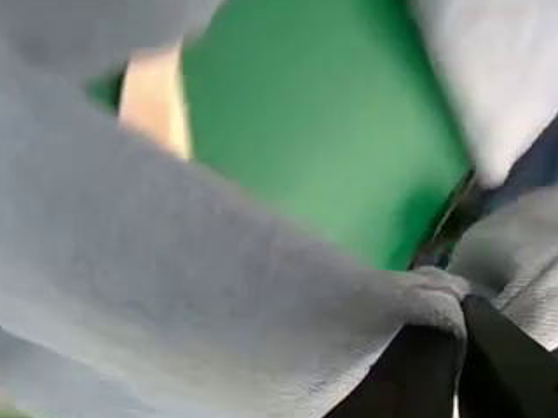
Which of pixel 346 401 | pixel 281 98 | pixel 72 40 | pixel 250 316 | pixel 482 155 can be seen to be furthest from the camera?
pixel 482 155

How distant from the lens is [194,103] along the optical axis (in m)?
0.310

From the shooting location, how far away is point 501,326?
0.279ft

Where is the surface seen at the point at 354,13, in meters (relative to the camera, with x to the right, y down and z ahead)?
(0.048, -0.123, 0.355)

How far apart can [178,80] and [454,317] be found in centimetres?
23.6

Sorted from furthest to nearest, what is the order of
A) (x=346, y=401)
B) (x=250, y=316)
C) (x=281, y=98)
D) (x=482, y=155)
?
(x=482, y=155), (x=281, y=98), (x=250, y=316), (x=346, y=401)

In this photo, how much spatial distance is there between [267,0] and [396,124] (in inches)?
5.60

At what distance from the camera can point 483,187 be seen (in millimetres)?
508

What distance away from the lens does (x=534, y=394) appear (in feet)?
0.205

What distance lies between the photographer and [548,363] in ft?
0.232

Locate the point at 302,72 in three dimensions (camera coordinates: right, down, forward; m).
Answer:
(0.015, -0.082, 0.346)

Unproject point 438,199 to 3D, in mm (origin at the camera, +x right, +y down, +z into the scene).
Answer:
(139, -9, 477)

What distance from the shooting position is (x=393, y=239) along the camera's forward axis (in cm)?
45.3

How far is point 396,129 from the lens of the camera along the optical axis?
41.4cm

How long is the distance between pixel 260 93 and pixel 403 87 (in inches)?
4.88

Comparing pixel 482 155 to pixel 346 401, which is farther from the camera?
pixel 482 155

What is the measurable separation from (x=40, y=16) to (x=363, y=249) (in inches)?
10.54

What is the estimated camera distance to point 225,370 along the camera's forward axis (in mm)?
118

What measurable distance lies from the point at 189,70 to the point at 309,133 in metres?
0.092

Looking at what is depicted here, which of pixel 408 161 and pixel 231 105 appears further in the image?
pixel 408 161

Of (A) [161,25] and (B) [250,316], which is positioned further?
(A) [161,25]

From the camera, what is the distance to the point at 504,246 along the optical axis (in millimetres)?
145

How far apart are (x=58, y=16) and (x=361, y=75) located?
18.9 cm
